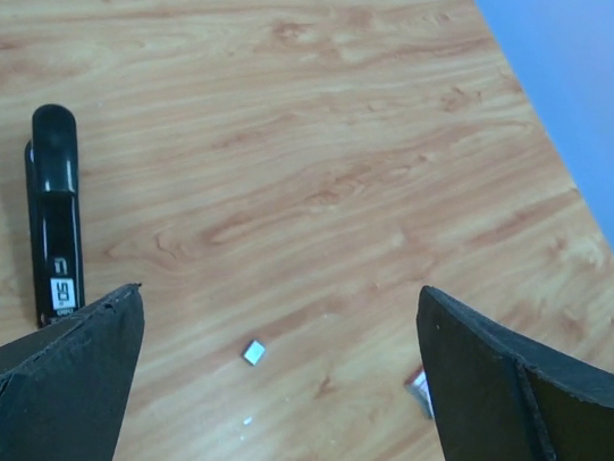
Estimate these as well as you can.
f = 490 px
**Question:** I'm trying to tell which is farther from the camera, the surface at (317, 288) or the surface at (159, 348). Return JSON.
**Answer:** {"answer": "surface at (317, 288)"}

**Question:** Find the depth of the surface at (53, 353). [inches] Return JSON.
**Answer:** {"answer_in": 3.5}

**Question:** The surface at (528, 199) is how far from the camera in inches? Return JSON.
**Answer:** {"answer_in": 25.6}

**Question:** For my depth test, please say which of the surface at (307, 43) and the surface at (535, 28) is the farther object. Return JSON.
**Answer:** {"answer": "surface at (535, 28)"}

